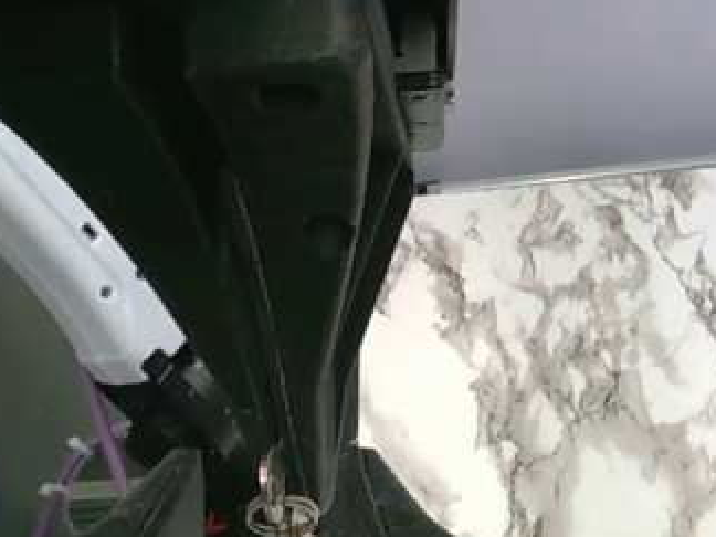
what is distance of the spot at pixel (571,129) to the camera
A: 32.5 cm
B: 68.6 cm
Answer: B
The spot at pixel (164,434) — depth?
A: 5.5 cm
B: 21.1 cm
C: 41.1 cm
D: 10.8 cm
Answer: C
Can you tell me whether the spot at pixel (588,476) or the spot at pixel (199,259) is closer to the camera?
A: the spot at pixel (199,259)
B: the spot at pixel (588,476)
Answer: A
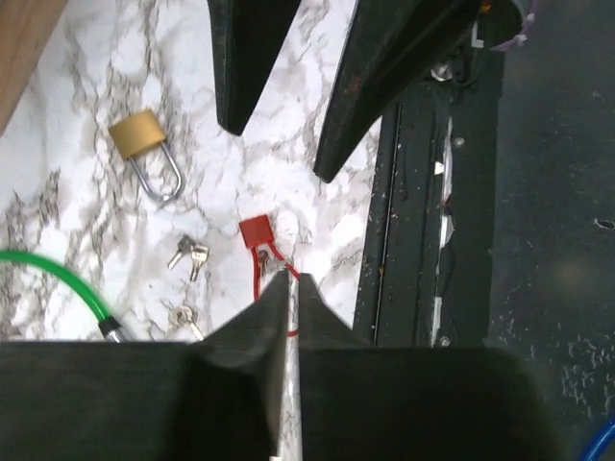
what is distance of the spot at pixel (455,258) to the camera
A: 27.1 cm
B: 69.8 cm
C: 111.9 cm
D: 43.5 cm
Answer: D
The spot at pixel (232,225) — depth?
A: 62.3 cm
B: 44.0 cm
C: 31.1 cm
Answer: B
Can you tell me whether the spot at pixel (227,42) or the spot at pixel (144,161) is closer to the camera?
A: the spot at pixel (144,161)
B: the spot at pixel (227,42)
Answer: B
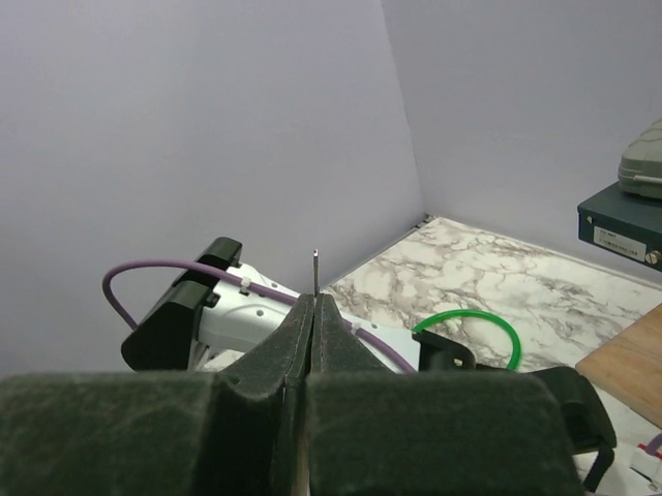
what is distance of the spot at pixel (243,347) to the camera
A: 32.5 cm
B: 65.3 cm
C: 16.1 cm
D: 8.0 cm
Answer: A
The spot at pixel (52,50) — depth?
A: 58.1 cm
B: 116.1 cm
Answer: A
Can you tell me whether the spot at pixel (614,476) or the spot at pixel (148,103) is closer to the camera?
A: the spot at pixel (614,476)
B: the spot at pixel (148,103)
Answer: A
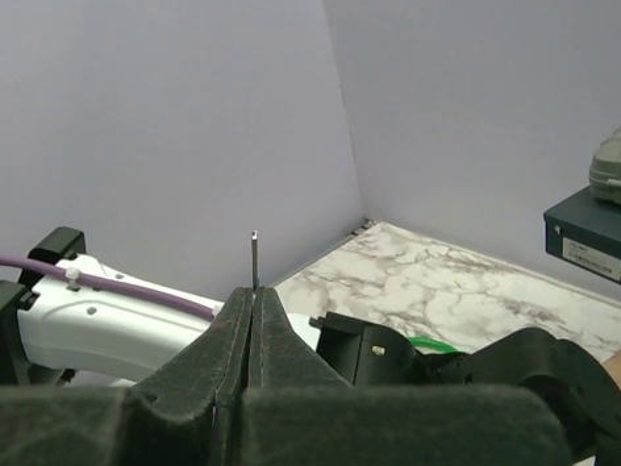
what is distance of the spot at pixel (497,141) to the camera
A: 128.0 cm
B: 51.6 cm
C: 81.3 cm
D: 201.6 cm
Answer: C
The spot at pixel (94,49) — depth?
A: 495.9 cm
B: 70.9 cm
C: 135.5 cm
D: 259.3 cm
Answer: B
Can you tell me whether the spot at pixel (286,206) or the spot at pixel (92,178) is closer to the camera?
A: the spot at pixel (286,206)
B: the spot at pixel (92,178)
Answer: B
